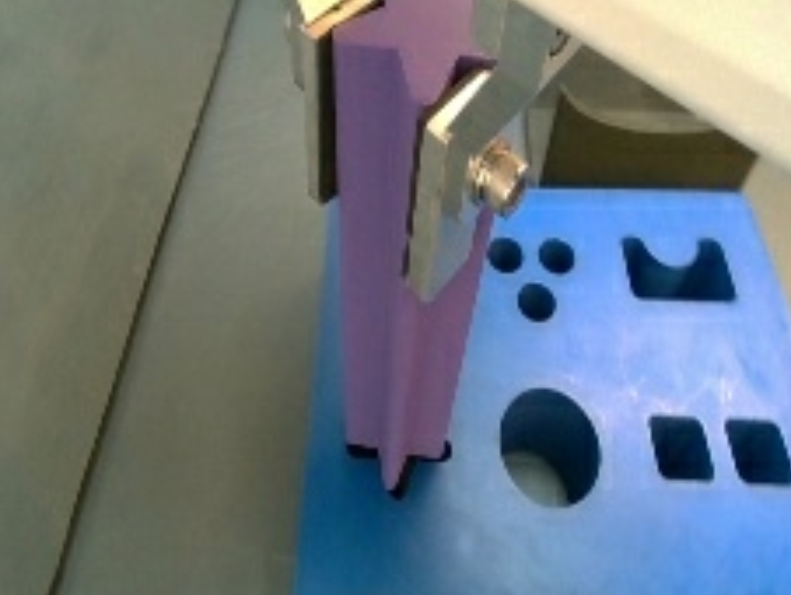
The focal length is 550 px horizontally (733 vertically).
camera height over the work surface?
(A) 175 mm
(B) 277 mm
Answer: (B)
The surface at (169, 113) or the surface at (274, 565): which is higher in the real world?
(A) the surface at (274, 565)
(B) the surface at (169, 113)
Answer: (B)
